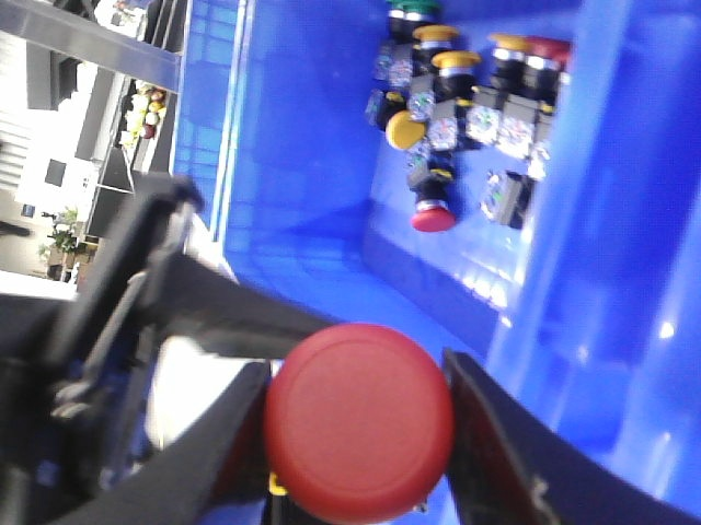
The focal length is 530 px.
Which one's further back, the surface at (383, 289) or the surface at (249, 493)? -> surface at (383, 289)
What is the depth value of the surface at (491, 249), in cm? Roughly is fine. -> 40
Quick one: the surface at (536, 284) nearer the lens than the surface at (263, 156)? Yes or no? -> Yes
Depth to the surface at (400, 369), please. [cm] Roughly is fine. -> 10
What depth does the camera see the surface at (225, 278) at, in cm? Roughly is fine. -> 17
